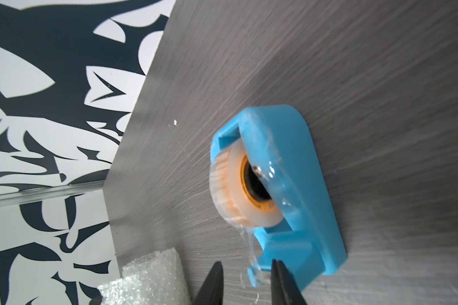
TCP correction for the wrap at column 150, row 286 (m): left by 0.13, then down by 0.14
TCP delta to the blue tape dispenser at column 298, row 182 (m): right by 0.02, then up by 0.03, then forward by 0.02
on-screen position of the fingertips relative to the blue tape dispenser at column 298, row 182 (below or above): below
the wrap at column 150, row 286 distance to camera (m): 0.23
